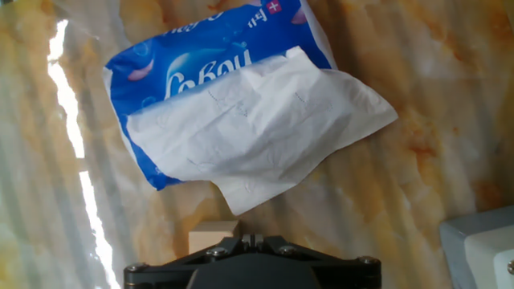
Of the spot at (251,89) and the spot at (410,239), the spot at (410,239) is lower.
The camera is 10.7 inches above the table.
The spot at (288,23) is 1.9 inches above the table.
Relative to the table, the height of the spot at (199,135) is 2.1 inches.
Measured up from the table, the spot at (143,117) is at 2.1 inches.
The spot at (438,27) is 0.0 inches above the table.
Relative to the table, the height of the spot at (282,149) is 1.5 inches.
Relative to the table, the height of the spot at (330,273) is 6.1 inches.
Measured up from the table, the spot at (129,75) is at 1.4 inches.
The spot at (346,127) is 1.2 inches above the table.
